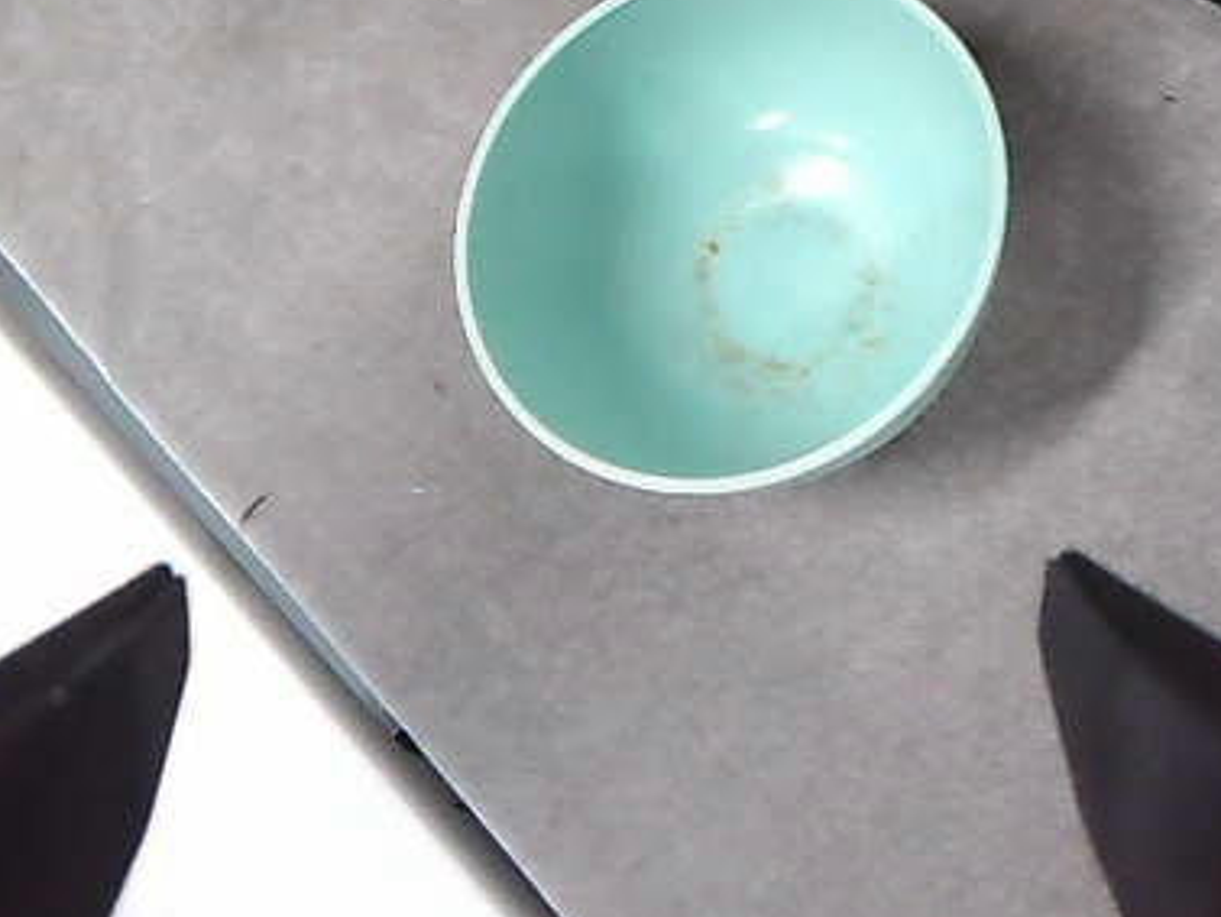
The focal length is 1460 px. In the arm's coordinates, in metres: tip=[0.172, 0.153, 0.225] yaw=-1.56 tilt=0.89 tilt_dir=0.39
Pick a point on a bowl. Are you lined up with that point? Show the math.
Bowl: at (730, 234)
Going straight down, the gripper lands at: (1023, 801)
Error right in the image: about -0.056 m
Error up in the image: about 0.131 m
Image right, in the arm's axes = (cos(yaw), sin(yaw)) = (cos(-1.56), sin(-1.56)) = (0.011, -1.000)
Image up, in the arm's axes = (-sin(yaw), cos(yaw)) = (1.000, 0.011)
Move = error right * image right + error up * image up = -0.056 * (0.011, -1.000) + 0.131 * (1.000, 0.011) = (0.130, 0.057) m
Target = tip + move = (0.172, 0.153) + (0.130, 0.057) = (0.302, 0.210) m
Length of the move = sqrt(0.130^2 + 0.057^2) = 0.142 m
Lined up (within 0.02 m)? 0.142 >= 0.02, so no
